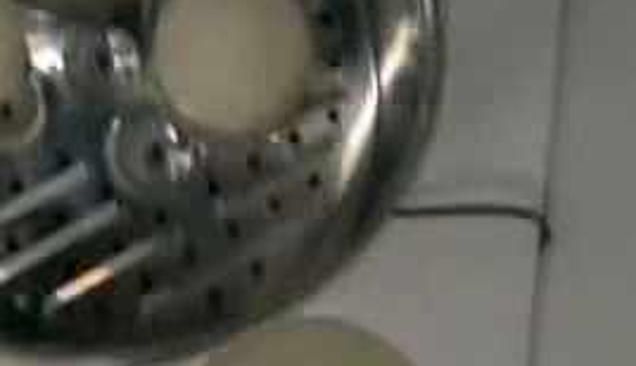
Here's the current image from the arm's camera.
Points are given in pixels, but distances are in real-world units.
dist pixel (x=200, y=24) to pixel (x=345, y=314) - 9.8 inches.
dist pixel (x=338, y=205) to pixel (x=271, y=60) - 3.1 inches.
dist pixel (x=32, y=32) to pixel (x=494, y=17) - 14.7 inches.
